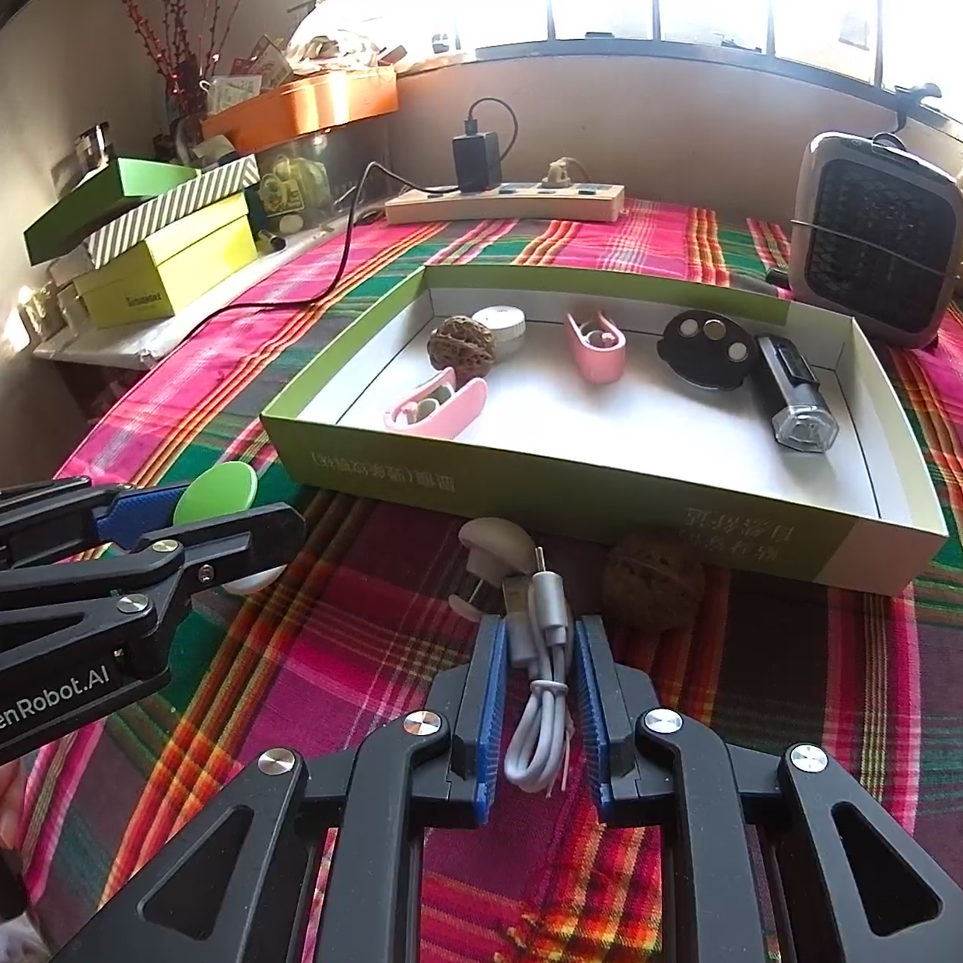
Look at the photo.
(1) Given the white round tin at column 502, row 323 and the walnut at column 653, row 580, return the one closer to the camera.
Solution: walnut
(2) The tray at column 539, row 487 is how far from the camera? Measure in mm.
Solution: 138
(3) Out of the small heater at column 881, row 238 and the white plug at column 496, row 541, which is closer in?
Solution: white plug
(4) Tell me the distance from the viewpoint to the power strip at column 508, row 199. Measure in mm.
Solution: 403
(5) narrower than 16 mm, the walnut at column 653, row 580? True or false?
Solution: false
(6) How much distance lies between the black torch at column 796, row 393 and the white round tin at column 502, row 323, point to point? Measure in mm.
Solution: 138
